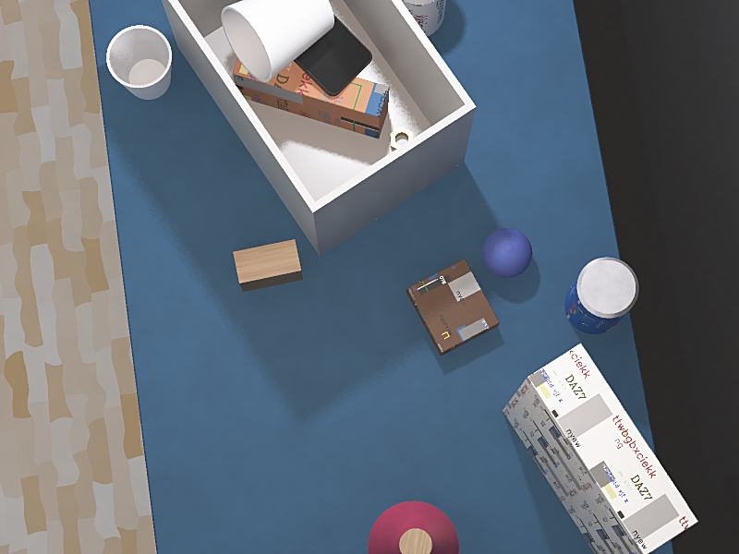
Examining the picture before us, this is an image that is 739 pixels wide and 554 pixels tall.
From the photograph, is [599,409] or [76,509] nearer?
[599,409]

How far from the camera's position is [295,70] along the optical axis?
181.5cm

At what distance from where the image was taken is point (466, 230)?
73.84 inches

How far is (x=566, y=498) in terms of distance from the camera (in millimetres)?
1762

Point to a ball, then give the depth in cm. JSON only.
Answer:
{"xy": [506, 253], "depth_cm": 181.3}

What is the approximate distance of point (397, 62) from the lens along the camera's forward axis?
1855 mm

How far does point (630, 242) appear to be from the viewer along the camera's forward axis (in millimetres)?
2393

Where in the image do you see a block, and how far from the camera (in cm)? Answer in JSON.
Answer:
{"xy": [268, 265], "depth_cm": 181.2}

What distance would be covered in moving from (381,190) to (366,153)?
0.458 ft

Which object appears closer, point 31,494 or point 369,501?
point 369,501

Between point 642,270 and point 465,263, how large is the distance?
1.865ft

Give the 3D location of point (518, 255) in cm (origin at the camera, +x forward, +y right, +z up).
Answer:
(181.5, 16.5, 2.4)

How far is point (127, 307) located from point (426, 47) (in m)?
0.46

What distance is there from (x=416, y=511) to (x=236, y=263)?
0.39 meters

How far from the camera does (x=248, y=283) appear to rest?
1.82 m

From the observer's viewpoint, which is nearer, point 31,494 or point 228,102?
point 228,102

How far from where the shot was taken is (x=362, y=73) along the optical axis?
1.91 m

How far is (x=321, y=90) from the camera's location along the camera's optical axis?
5.940 ft

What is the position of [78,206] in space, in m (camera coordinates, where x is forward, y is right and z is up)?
(2.526, -0.448, 0.109)
